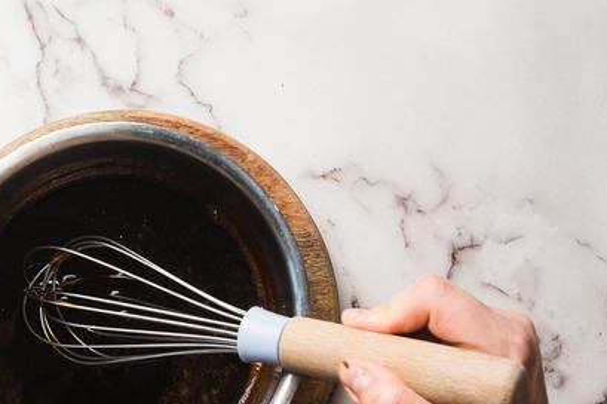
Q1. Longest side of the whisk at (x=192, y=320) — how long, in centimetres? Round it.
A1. 25 cm.

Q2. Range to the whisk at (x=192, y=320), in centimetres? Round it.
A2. 51 cm.

